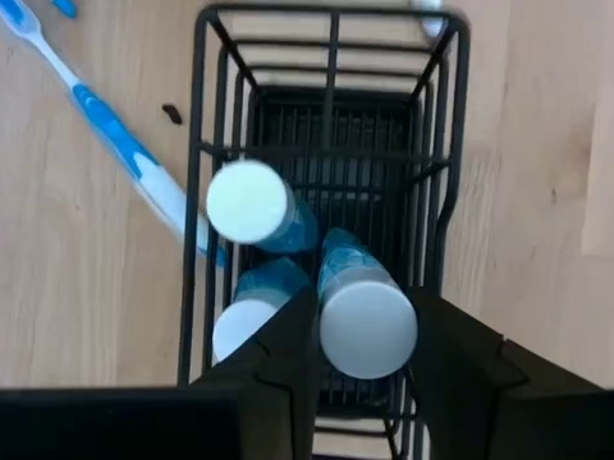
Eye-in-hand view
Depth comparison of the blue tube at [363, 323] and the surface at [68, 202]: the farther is the surface at [68, 202].
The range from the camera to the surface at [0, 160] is 22.5 centimeters.
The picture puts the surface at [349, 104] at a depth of 20.2 centimeters.
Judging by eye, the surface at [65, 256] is 22.3 centimeters from the camera.
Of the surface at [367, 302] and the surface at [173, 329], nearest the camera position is the surface at [367, 302].
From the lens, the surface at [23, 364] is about 22.5 centimeters away.
